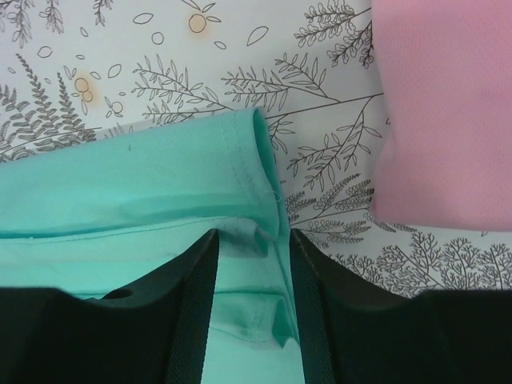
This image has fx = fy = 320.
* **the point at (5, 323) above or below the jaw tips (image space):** below
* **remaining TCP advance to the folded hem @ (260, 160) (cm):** 2.3
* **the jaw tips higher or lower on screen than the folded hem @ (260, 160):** lower
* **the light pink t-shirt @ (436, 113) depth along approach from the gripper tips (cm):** 1.3
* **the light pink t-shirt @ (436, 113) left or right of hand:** right
